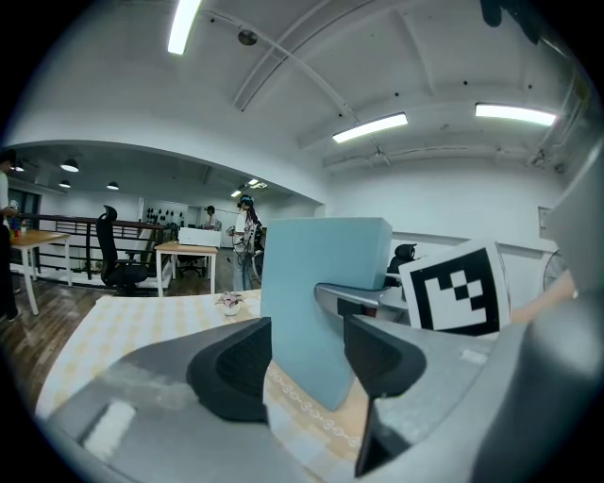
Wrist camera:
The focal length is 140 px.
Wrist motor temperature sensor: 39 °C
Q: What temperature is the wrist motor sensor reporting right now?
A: 39 °C
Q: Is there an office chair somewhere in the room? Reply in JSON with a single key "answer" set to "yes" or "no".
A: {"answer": "yes"}
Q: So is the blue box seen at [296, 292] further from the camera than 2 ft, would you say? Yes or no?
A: no
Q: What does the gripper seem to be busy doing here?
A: Gripping or handling a light blue object
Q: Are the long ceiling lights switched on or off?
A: The long ceiling lights are switched on.
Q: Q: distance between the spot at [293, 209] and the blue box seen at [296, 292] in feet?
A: 16.1
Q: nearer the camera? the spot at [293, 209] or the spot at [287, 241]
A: spot at [287, 241]
